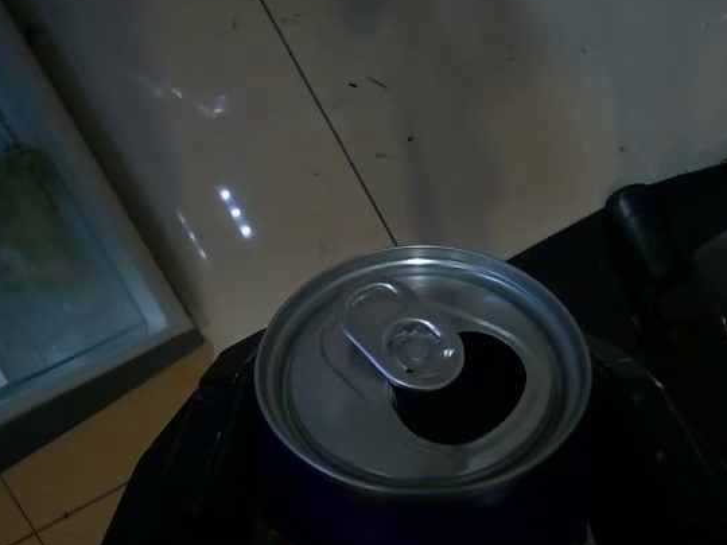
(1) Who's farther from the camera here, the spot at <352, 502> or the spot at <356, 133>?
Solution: It would be the spot at <356, 133>.
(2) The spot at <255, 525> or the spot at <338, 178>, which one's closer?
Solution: The closer one is the spot at <255, 525>.
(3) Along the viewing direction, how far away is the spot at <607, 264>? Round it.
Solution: I'd estimate 63 cm.
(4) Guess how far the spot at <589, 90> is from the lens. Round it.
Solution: Maybe 63 cm.
